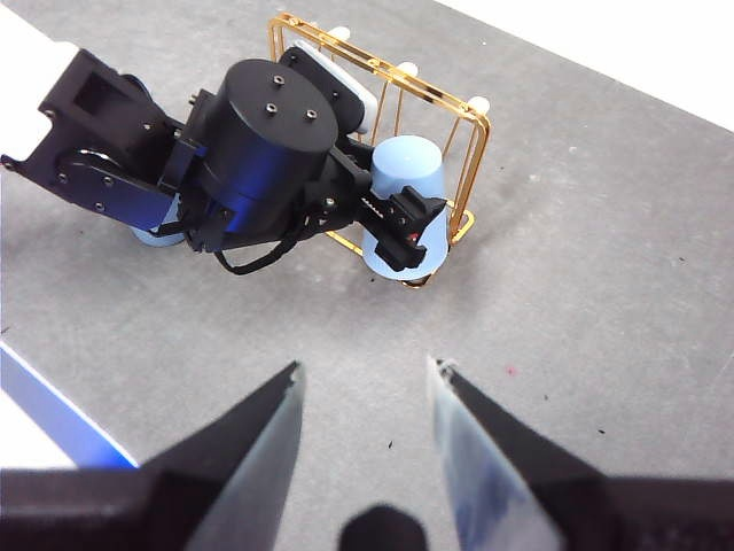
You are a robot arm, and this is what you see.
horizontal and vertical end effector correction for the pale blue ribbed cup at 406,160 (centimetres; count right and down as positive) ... 2.3, -0.9
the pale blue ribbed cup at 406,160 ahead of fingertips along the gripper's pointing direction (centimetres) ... 30.5
